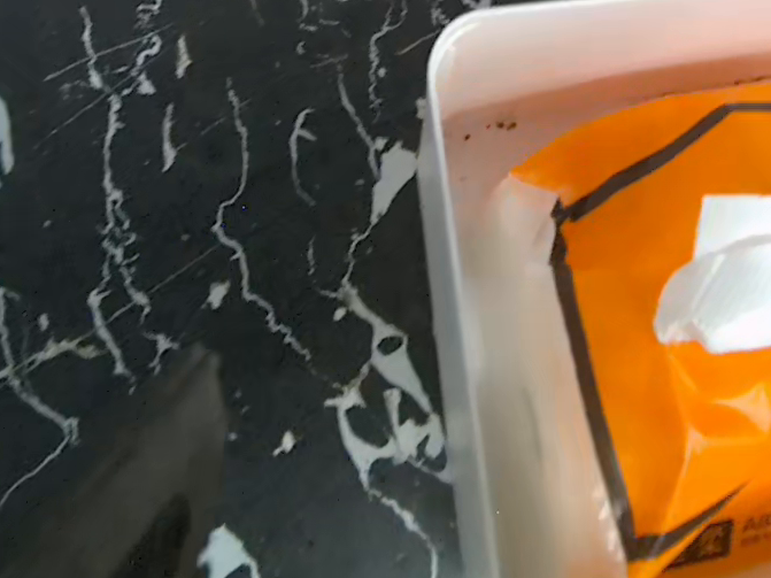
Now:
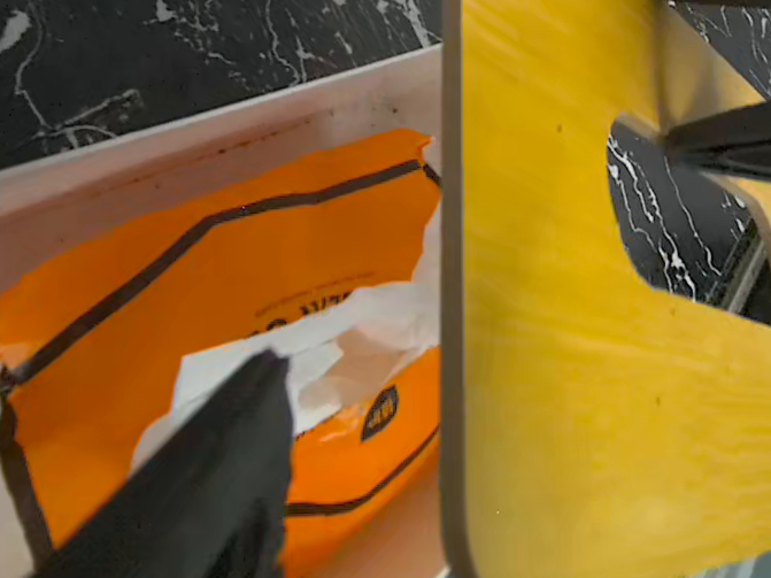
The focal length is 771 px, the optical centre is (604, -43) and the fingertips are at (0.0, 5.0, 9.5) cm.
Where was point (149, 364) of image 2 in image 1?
[674, 227]
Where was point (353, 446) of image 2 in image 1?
out of view
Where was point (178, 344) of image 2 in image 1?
[698, 213]
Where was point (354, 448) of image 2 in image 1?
out of view
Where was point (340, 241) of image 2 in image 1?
out of view
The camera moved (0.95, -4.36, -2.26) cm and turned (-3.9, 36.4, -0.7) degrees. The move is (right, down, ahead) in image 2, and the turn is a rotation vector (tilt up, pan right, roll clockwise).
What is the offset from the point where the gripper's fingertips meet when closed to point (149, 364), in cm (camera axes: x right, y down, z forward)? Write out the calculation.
In image 1: (674, 227)
Lens distortion: small
Without the rotation = (674, 227) rotated by (3.9, -36.4, 0.7) degrees = (138, 204)
Shift in y = 204 - 364 = -160 px
Pixels from centre = 204 - (-43) = 247 px
Depth = (focal length · move down - pixels from centre · move ahead) / shift = (771 · (-4.36) - 247 · (-2.26)) / (-160) = (-3361.56 - (-558.22)) / (-160) = -2803.34 / (-160) = 17.5 cm
Right of the camera ≈ -10.3 cm
Down from the camera ≈ 8.7 cm
From the fingertips = (right, down, depth) - fingertips = (-10.3, 8.7, 17.5) - (0.0, 5.0, 9.5) = (-10.3, 3.7, 8.0) cm
Between the fingers? no
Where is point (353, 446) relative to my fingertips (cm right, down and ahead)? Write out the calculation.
In image 1: out of view, so can't triangulate
Depth ≈ 19.4 cm
Right of the camera ≈ -6.3 cm
Down from the camera ≈ 11.5 cm
From the fingertips = (right, down, depth) - fingertips = (-6.3, 11.5, 19.4) - (0.0, 5.0, 9.5) = (-6.3, 6.5, 9.9) cm
Between the fingers? no
